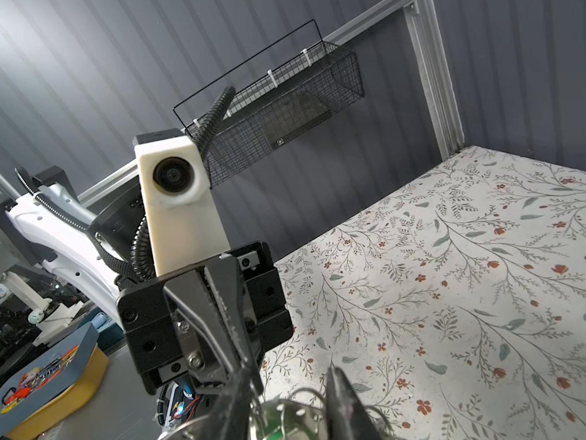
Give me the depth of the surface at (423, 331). 41.1 cm
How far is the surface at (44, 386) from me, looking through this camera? 62.7 cm
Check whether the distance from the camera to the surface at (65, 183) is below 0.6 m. Yes
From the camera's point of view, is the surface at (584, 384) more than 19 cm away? Yes
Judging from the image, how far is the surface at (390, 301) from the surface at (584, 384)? 23.3 cm
